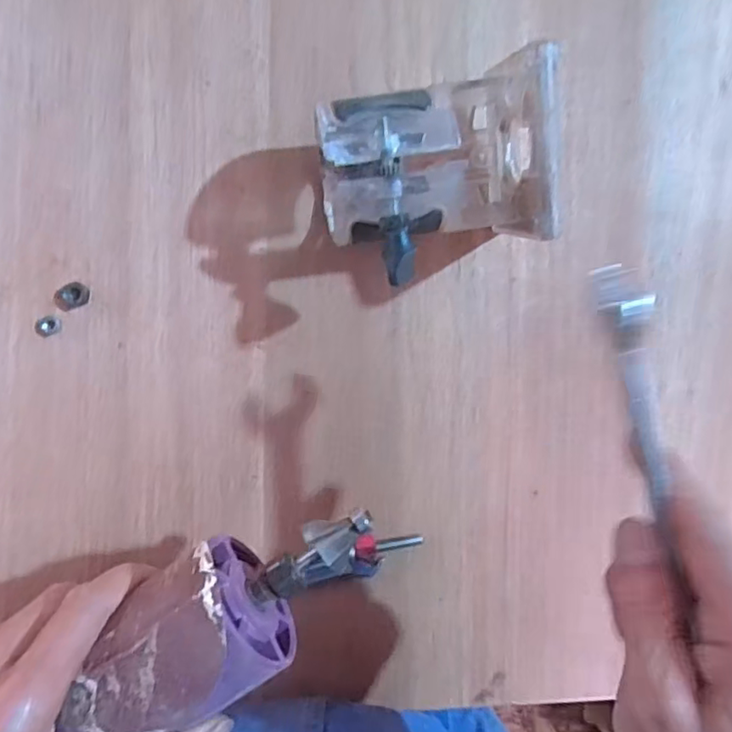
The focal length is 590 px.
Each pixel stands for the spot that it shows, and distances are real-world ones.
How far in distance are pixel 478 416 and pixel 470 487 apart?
4.5 centimetres

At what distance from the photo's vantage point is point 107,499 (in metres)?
0.336

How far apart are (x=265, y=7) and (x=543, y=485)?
324mm

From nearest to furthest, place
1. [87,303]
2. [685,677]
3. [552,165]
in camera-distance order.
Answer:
1. [685,677]
2. [552,165]
3. [87,303]

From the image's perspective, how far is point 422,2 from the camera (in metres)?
0.334

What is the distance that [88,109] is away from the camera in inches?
12.58

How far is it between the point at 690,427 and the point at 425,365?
183 millimetres

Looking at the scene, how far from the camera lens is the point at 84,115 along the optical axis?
320 mm

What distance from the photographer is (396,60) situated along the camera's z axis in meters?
0.336

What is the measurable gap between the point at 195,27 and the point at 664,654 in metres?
0.366

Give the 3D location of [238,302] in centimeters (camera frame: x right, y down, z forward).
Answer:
(-7.3, -3.6, 33.7)

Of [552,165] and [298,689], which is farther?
[298,689]

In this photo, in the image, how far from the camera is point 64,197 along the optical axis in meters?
0.321

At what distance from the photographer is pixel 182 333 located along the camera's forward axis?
33.5 centimetres

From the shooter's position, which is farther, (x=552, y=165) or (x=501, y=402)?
(x=501, y=402)

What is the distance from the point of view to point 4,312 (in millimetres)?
323

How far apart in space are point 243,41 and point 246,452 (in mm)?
231

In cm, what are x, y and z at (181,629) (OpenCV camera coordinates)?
(-7.1, 10.1, 22.6)

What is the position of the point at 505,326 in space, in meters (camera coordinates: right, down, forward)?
(0.085, -0.024, 0.358)

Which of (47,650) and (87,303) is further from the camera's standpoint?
(87,303)

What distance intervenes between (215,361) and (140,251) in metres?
0.073

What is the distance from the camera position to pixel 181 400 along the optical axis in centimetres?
33.8

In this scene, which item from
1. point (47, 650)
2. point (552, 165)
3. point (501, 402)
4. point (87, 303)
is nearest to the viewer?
point (47, 650)
